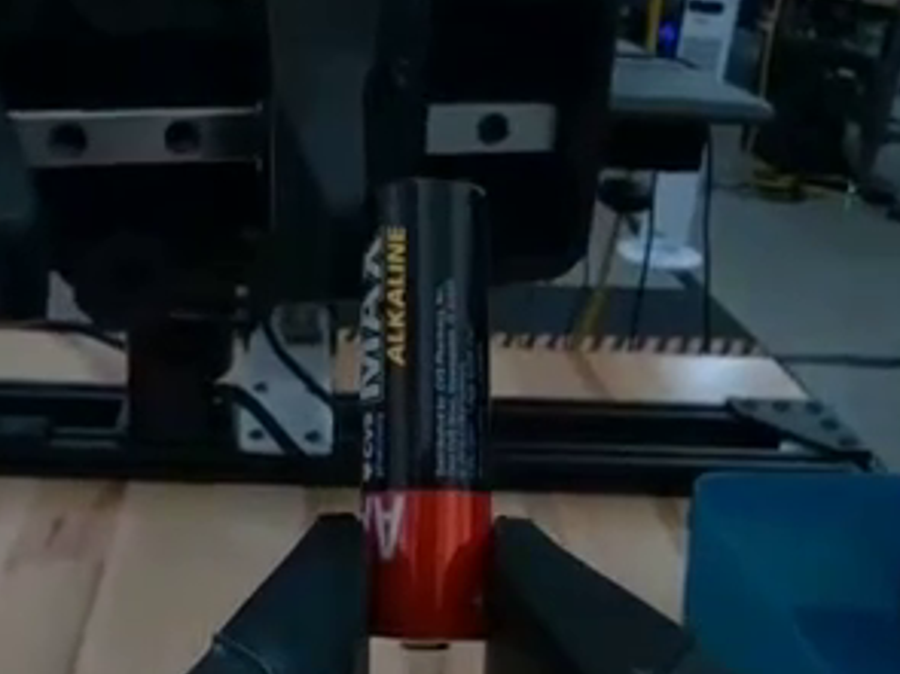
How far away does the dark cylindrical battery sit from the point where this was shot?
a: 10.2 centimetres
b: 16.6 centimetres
a

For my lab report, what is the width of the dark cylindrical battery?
1.3 centimetres

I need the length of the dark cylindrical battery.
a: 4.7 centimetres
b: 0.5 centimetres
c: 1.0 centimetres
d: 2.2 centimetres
a

